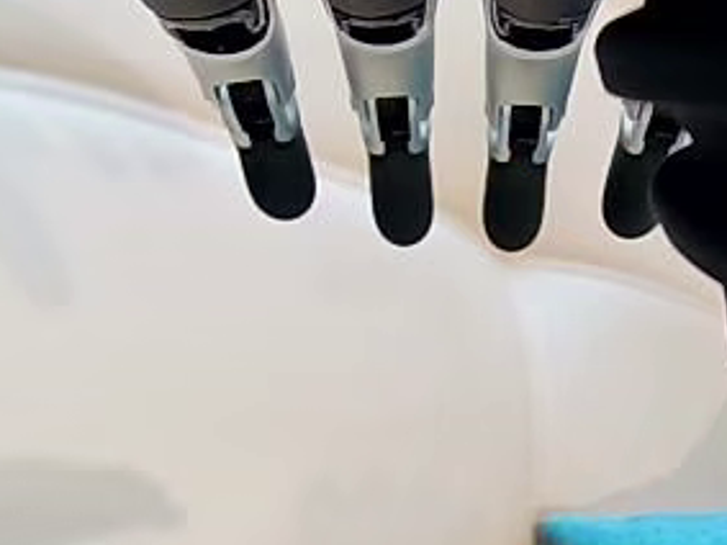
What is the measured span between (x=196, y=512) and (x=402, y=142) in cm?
17.3

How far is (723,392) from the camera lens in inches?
18.30

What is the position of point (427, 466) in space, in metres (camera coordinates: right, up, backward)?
(0.028, -0.084, -0.340)

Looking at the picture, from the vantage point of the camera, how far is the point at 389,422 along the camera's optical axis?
0.336 metres

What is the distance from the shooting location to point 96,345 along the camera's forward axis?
0.966 feet

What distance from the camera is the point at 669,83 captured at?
5.7 cm

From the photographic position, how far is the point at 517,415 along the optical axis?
375 millimetres

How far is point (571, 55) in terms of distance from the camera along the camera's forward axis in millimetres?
153

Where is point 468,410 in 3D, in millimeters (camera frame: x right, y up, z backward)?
(48, -63, -361)

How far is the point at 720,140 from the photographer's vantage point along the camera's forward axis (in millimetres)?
56

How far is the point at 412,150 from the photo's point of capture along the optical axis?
0.188 meters

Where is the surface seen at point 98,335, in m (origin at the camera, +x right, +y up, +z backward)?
(-0.092, -0.024, -0.295)

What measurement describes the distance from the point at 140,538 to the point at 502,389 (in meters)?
0.177

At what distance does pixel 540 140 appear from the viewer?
0.581 ft

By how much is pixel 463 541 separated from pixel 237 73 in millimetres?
249

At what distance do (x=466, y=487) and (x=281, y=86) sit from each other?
235 mm

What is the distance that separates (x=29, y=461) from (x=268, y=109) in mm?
173

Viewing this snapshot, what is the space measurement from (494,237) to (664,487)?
0.896ft
